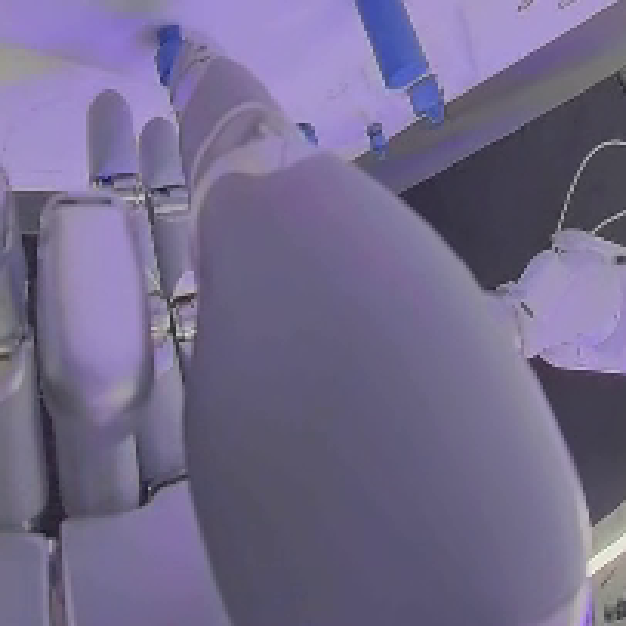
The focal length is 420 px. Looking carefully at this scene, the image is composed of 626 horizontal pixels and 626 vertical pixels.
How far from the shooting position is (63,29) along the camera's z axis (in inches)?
4.31

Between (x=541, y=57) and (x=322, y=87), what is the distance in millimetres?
270

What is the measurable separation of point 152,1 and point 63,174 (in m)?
0.117

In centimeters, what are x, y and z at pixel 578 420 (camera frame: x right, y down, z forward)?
(70.7, 25.4, 99.7)

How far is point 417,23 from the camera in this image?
0.201m

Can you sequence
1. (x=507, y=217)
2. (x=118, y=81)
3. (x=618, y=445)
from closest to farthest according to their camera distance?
1. (x=118, y=81)
2. (x=507, y=217)
3. (x=618, y=445)

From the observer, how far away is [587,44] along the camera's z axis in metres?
0.366

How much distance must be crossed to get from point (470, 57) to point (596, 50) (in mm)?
297

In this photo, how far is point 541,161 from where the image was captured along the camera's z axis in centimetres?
68.5

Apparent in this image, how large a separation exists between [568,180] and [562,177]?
0.013 m

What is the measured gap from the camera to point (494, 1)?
20.3cm

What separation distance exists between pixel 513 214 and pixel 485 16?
56.9 centimetres

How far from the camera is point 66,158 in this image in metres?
0.186

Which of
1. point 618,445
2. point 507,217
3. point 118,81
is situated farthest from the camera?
point 618,445

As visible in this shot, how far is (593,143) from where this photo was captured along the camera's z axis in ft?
2.132

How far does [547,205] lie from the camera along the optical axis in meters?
0.699

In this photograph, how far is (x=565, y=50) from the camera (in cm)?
36.2

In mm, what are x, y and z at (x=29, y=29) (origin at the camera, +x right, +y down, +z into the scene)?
(-93, -71, 101)

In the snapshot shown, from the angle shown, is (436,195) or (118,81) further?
(436,195)

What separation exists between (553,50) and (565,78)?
0.589 ft

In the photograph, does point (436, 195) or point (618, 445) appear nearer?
point (436, 195)

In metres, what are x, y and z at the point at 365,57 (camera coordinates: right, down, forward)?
(0.032, -0.117, 0.219)
